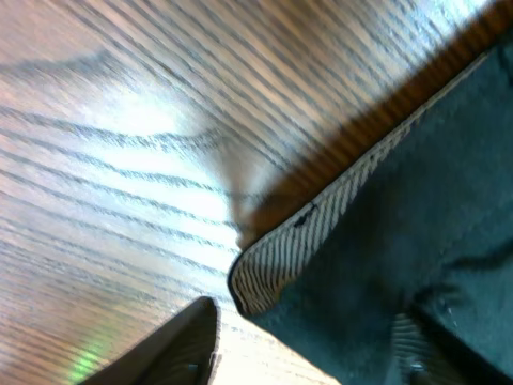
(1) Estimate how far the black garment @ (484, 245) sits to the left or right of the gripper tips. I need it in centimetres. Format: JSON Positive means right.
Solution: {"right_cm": 4.8}
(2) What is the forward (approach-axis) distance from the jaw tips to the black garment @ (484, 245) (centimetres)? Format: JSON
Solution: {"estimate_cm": 0.8}
